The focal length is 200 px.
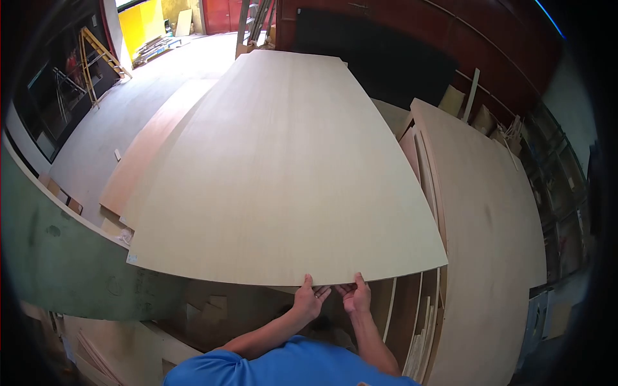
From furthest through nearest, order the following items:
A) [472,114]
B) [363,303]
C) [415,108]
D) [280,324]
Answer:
[472,114] → [415,108] → [363,303] → [280,324]

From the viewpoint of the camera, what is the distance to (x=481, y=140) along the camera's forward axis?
1278 millimetres

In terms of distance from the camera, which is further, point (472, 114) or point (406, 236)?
point (472, 114)

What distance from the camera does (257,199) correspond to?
68.1 centimetres

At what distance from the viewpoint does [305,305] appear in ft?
1.413

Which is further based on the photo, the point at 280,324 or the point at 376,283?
the point at 376,283

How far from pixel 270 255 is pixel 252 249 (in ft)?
0.195

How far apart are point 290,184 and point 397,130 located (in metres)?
1.798

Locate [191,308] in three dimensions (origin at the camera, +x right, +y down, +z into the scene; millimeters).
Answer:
(-835, 906, 1157)

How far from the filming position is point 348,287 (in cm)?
54.2

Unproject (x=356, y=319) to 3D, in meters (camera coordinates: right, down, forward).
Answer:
(0.153, 0.350, 0.438)

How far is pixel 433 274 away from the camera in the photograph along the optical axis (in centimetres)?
69.1

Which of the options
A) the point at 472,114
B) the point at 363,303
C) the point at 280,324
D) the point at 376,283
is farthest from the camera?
the point at 472,114

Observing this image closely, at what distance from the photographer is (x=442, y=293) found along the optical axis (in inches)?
24.82

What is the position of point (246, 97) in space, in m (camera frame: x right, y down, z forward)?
(-0.350, -0.600, 1.149)

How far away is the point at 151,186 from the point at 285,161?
2.214 ft

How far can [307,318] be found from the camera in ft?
1.362

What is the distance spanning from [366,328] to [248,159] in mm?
737

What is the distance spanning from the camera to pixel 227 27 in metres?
5.321

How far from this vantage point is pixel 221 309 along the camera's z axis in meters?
1.236

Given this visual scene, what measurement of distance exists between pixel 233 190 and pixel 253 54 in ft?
6.460

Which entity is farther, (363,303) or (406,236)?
(406,236)

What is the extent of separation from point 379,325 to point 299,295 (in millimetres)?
521
